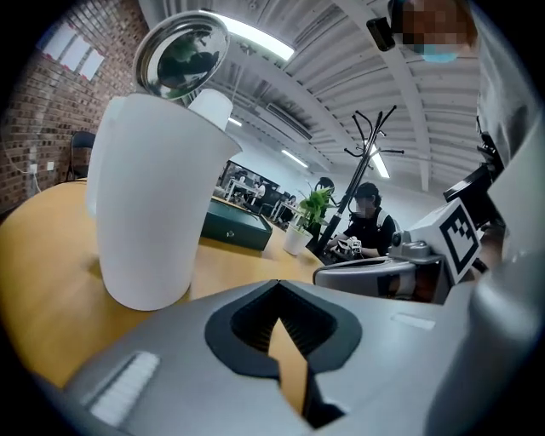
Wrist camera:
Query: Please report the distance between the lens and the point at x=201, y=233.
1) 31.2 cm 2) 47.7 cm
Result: 1
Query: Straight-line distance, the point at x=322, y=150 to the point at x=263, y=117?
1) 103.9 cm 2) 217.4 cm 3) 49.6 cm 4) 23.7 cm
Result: 2
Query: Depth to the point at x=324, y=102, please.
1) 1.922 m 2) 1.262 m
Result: 1
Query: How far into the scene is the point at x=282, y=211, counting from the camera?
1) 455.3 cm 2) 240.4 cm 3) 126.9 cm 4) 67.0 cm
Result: 1
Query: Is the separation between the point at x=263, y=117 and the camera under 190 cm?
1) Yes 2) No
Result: 2
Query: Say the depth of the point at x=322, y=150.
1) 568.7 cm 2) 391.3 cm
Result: 2
